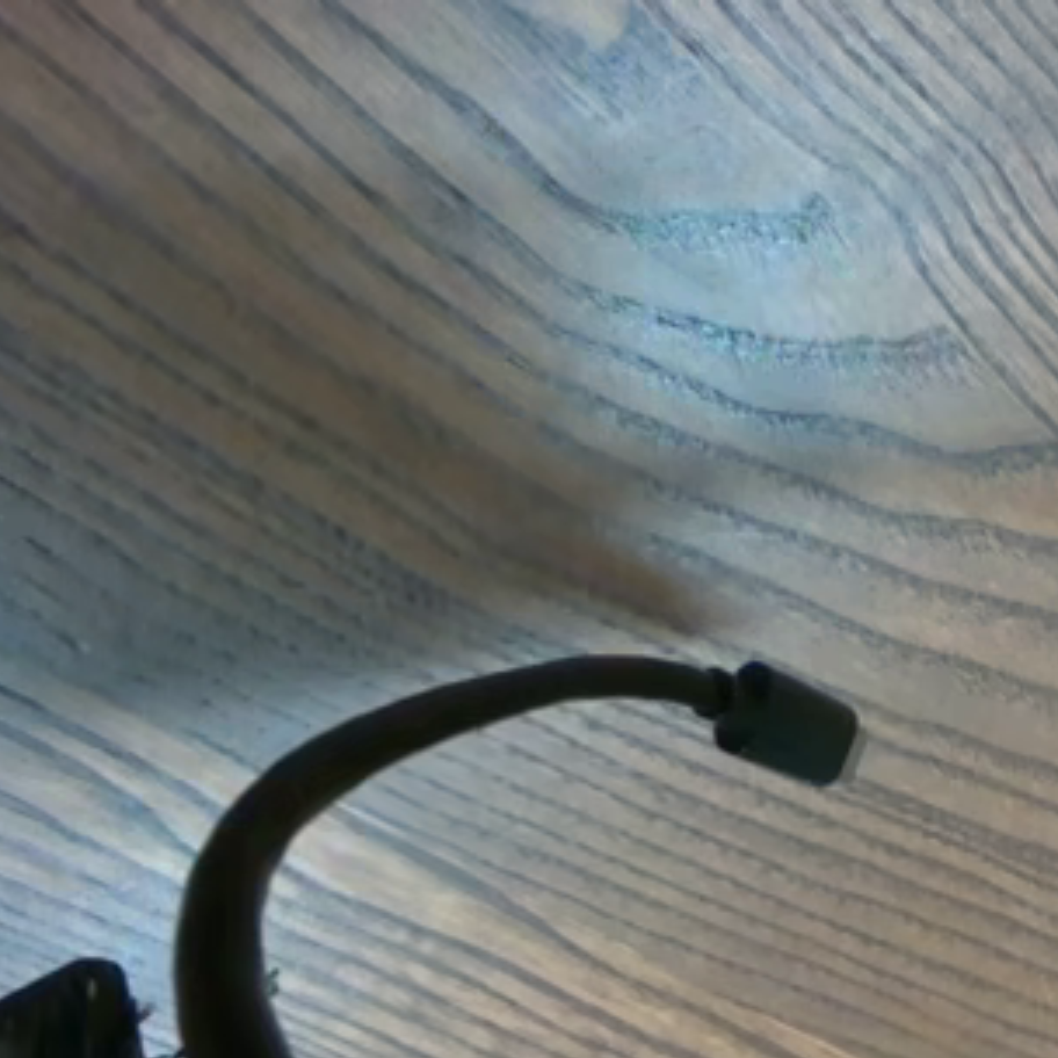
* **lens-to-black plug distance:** 0.20 m
